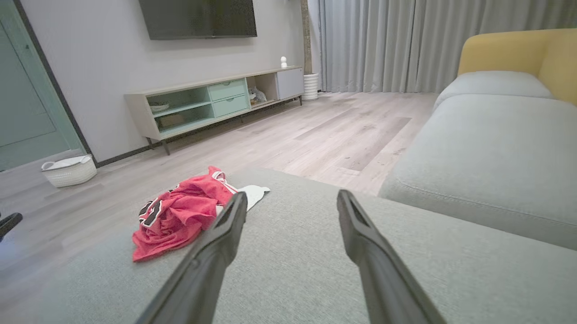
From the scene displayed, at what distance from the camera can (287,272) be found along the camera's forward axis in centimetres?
28.0

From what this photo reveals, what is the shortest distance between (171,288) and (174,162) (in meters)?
1.892

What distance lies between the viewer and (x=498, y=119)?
0.750 meters

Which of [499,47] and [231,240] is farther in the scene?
[499,47]

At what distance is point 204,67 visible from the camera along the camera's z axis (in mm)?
2294

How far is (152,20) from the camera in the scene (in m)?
1.777

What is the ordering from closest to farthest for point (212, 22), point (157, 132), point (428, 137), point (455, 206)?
point (455, 206)
point (428, 137)
point (157, 132)
point (212, 22)

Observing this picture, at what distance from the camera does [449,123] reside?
770mm

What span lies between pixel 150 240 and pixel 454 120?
38.83 inches

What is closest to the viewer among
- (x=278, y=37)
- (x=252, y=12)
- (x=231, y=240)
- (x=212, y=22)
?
(x=231, y=240)

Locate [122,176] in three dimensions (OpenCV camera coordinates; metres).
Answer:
(-1.214, -0.032, 1.604)

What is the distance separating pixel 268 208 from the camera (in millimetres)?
414

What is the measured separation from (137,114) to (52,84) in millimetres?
544

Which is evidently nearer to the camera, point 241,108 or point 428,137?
point 428,137

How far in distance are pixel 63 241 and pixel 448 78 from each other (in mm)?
4021

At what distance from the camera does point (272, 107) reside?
125.29 inches

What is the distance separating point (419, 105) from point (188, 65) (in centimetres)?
247.6

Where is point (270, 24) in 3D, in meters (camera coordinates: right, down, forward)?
(-0.231, -1.997, 2.801)

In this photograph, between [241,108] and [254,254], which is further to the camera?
[241,108]

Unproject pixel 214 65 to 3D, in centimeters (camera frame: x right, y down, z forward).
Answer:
(-79.7, -124.6, 237.5)

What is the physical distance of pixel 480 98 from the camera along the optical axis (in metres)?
1.033

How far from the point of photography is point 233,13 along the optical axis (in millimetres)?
2306

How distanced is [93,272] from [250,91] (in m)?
2.638
